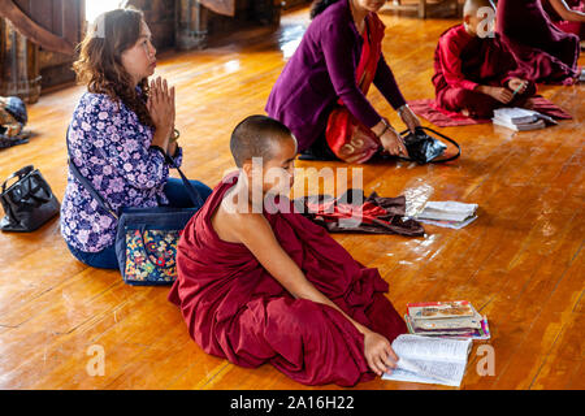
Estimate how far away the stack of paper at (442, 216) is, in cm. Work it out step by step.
Edges: (418, 211), (476, 218)
True span ≈ 27.6 cm
Apparent span = √((476 - 418)² + (218 - 211)²) = 58 px
Focal length ≈ 800 px
Distance = focal length × true span / apparent span = 800 × 27.6 / 58 = 380.7 cm
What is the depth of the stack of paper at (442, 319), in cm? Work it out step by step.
Edges: (405, 316), (488, 322)
True span ≈ 29.4 cm
Apparent span = √((488 - 405)² + (322 - 316)²) = 83 px
Distance = focal length × true span / apparent span = 800 × 29.4 / 83 = 283.4 cm
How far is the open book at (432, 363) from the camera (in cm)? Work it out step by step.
Edges: (392, 346), (469, 354)
True span ≈ 25.1 cm
Apparent span = √((469 - 392)² + (354 - 346)²) = 77 px
Distance = focal length × true span / apparent span = 800 × 25.1 / 77 = 260.8 cm
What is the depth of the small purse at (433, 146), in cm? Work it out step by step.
Edges: (404, 145), (459, 145)
True span ≈ 31.6 cm
Apparent span = 459 - 404 = 55 px
Distance = focal length × true span / apparent span = 800 × 31.6 / 55 = 459.6 cm
